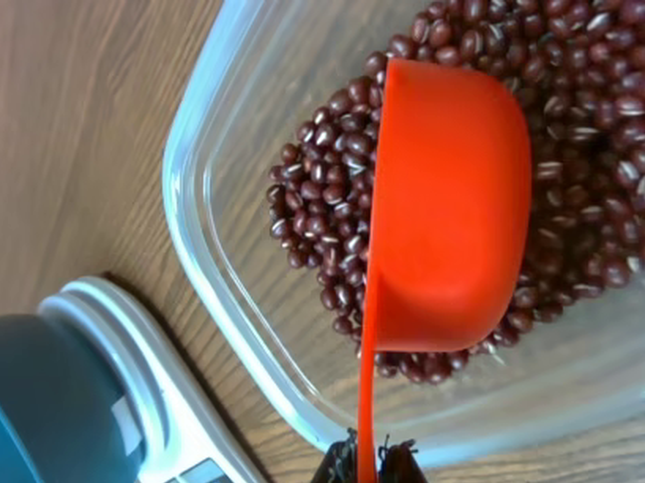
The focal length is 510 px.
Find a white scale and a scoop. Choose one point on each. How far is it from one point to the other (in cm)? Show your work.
White scale: at (202, 480), depth ≈ 35.4 cm
Scoop: at (451, 198), depth ≈ 9.5 cm
Offset in the image plane ≈ 20.6 cm
Depth offset = 35.4 - 9.5 = 25.9 cm
Straight-line distance = √(offset in the image plane² + depth offset²) = √(20.6² + 25.9²) = 33.1 cm
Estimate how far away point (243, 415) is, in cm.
32.9
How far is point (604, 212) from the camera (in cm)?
12.7
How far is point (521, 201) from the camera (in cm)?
10.1
